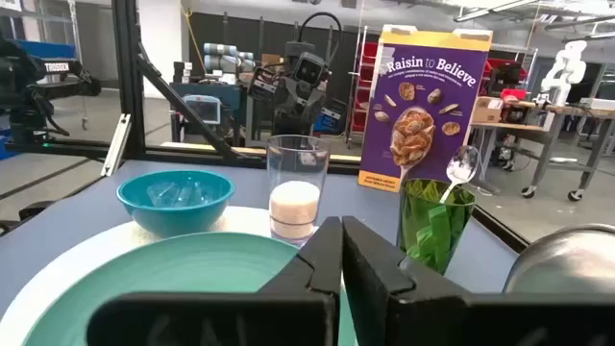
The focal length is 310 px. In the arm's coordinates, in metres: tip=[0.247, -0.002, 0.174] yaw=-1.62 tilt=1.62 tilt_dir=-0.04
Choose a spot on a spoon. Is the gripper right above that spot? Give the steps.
Spoon: pixel (462, 166)
Going straight down, the gripper lands: below the picture
Error right in the picture ~ 0.189 m
Error up in the picture ~ 0.279 m
Picture right, in the arm's axes = (cos(yaw), sin(yaw)) = (cos(-1.62), sin(-1.62)) = (-0.049, -0.999)
Picture up, in the arm's axes = (-sin(yaw), cos(yaw)) = (0.999, -0.049)
Move = error right * picture right + error up * picture up = 0.189 * (-0.049, -0.999) + 0.279 * (0.999, -0.049) = (0.269, -0.202) m
New position = tip + move = (0.247, -0.002) + (0.269, -0.202) = (0.516, -0.204) m
Length of the move = sqrt(0.269**2 + (-0.202)**2) = 0.336 m
Lined up (within 0.02 m)? 0.336 >= 0.02, so no
